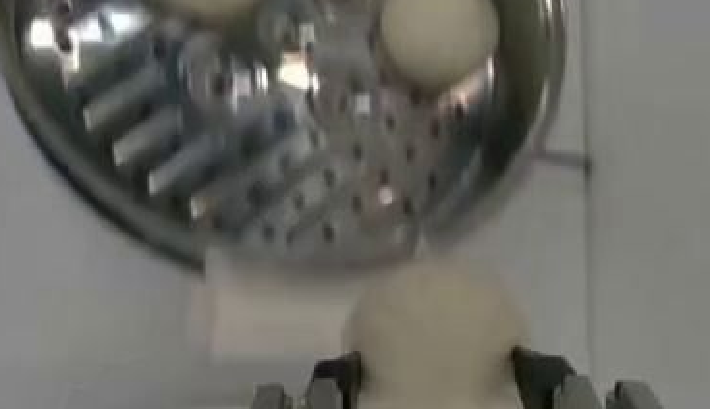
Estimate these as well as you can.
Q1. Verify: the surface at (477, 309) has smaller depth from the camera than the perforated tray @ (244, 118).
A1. yep

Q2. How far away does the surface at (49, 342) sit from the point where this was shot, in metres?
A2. roughly 0.451 metres

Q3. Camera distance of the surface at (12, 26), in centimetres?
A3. roughly 30.9 centimetres

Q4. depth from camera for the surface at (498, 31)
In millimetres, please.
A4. roughly 387 millimetres

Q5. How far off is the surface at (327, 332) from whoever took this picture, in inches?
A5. roughly 12.3 inches

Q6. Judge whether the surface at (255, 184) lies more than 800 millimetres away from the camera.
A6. nope

